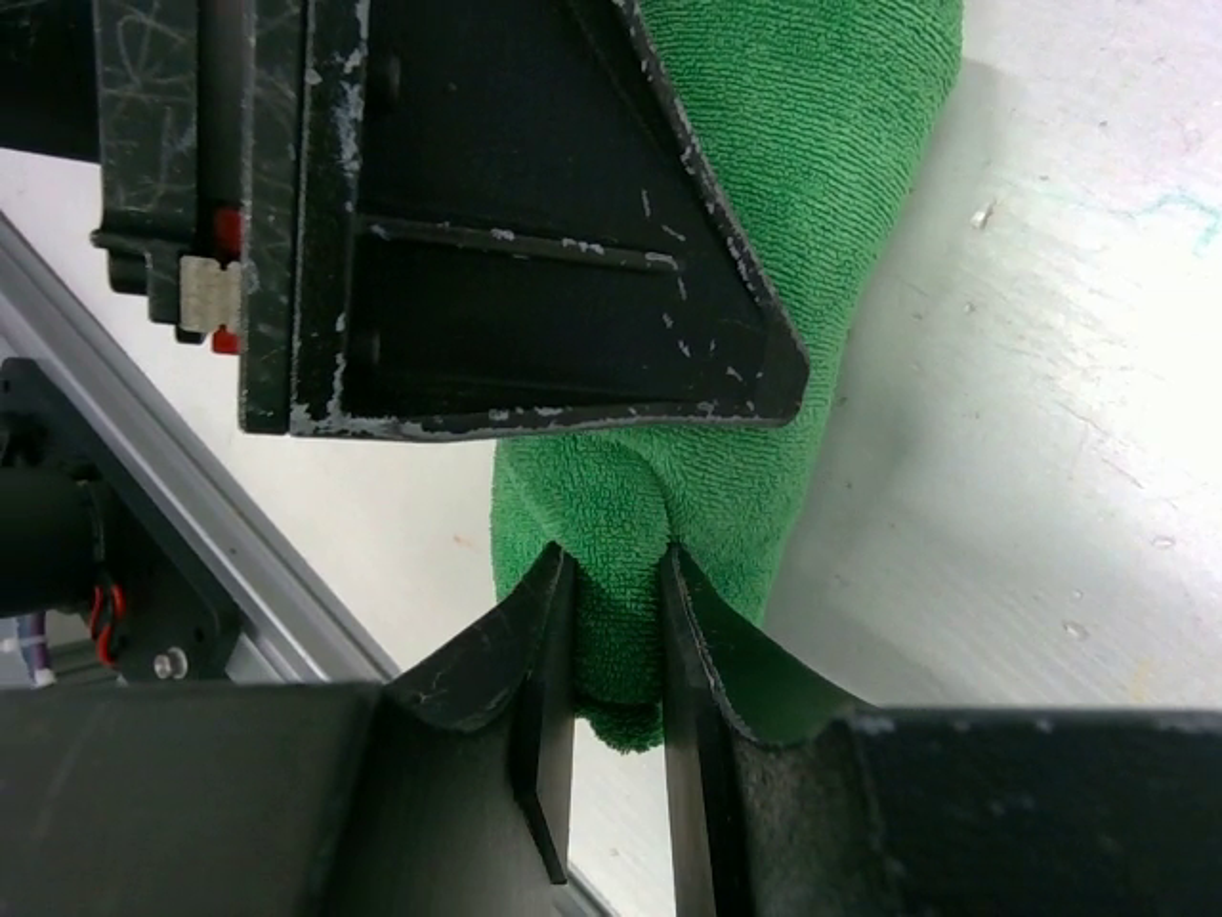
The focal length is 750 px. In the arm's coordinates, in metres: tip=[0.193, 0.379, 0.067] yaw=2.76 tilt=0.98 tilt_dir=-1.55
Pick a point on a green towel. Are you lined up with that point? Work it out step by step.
Green towel: pixel (841, 249)
Spot straight below the gripper: (725, 537)
Error right in the image ≈ 0.039 m
Error up in the image ≈ 0.060 m
Image right, in the arm's axes = (cos(yaw), sin(yaw)) = (cos(2.76), sin(2.76)) = (-0.928, 0.372)
Image up, in the arm's axes = (-sin(yaw), cos(yaw)) = (-0.372, -0.928)
Move = error right · image right + error up · image up = 0.039 · (-0.928, 0.372) + 0.060 · (-0.372, -0.928) = (-0.059, -0.041) m
Target = tip + move = (0.193, 0.379) + (-0.059, -0.041) = (0.134, 0.338) m
Distance to move = √((-0.059)² + (-0.041)²) = 0.072 m
Lined up (within 0.02 m)? 0.072 ≥ 0.02, so no
